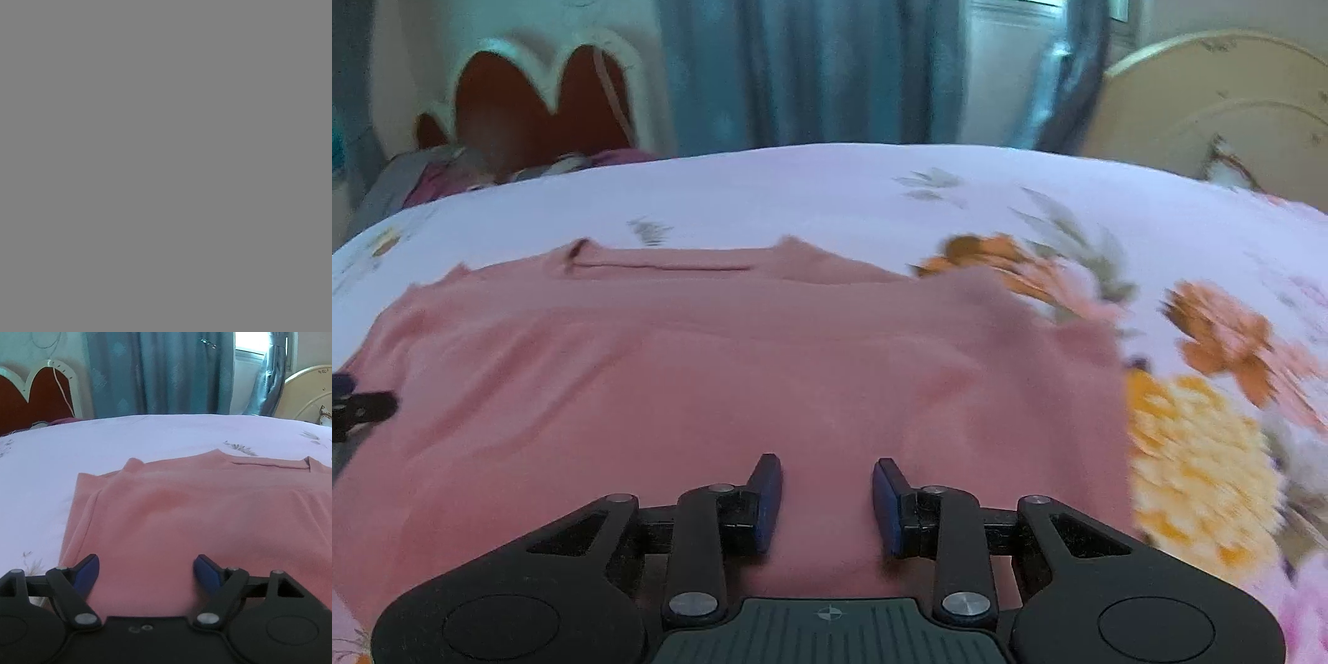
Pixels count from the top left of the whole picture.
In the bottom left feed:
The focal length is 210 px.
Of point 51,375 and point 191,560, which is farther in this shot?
point 51,375

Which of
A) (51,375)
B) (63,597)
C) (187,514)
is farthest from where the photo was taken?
(51,375)

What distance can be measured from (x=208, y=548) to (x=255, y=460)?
0.19m

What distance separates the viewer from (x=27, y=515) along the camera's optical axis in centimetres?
19.8

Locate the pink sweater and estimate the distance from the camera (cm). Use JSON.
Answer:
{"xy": [208, 522], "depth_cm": 17.8}

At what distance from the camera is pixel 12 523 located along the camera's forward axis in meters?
0.19

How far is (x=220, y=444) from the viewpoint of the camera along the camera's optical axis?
33.4 centimetres

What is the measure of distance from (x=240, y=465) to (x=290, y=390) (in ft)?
4.40

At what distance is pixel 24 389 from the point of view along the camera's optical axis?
3.419 ft

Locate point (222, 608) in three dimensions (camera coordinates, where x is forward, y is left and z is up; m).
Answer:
(0.065, -0.021, -0.040)

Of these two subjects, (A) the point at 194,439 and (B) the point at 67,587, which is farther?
(A) the point at 194,439

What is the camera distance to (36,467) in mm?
285

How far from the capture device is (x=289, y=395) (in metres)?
1.13

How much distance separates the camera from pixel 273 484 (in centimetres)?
22.2

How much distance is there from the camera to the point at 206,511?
0.19m

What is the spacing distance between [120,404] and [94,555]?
1222 millimetres

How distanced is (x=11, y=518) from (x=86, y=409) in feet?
4.11

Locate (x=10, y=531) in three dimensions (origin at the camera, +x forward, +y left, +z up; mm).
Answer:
(178, 170, -34)
